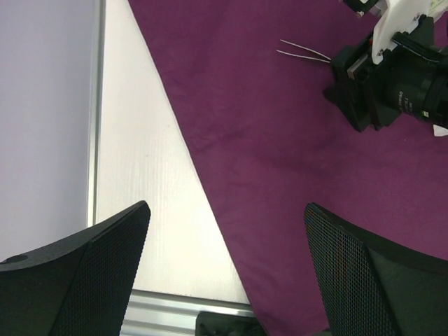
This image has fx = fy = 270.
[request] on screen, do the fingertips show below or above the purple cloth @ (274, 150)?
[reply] Below.
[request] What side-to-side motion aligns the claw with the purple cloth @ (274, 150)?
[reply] 62 millimetres right.
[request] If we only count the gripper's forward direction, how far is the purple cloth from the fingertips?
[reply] 177 millimetres.
